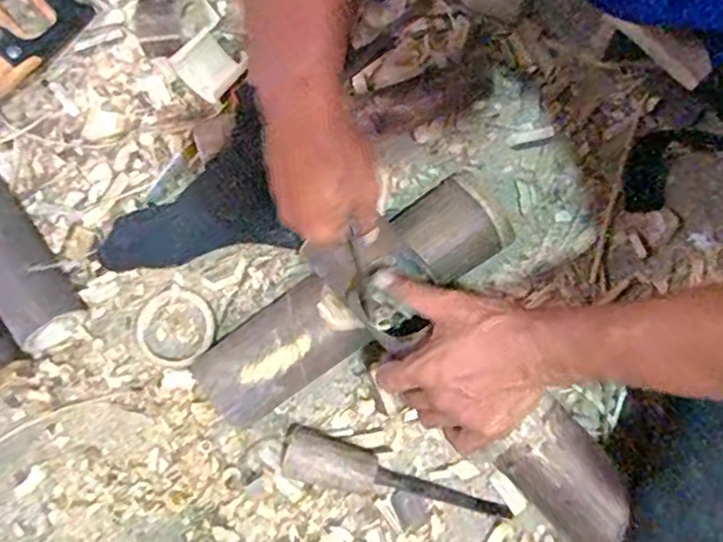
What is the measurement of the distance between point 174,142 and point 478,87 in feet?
1.018

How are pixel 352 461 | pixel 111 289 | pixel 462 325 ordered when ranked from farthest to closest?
pixel 111 289 → pixel 352 461 → pixel 462 325

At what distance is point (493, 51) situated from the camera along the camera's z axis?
0.658 m

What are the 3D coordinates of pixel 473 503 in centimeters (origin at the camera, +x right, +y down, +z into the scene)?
(10.0, 20.7, 58.7)

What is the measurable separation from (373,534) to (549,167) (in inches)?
15.02

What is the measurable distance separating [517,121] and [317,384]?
0.322m

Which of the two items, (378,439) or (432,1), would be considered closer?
(378,439)

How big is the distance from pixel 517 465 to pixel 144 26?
0.549 metres

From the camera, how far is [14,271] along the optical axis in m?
0.621

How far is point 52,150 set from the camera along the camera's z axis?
0.660m

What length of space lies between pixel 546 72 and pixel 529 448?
371mm

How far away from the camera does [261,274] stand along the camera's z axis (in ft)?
2.075

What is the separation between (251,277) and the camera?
2.077ft

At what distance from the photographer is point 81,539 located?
0.599 metres

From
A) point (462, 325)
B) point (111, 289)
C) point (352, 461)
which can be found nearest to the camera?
point (462, 325)

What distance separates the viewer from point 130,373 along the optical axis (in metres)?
0.623

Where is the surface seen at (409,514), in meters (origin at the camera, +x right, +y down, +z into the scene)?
(0.043, 0.218, 0.588)

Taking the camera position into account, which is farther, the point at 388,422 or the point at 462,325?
the point at 388,422

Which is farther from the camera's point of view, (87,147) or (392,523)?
(87,147)

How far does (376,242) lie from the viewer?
51.4 cm

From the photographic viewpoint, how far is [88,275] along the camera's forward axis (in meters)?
0.639

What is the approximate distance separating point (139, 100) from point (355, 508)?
450 millimetres

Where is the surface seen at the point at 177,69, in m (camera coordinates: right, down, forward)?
(-0.178, -0.196, 0.638)
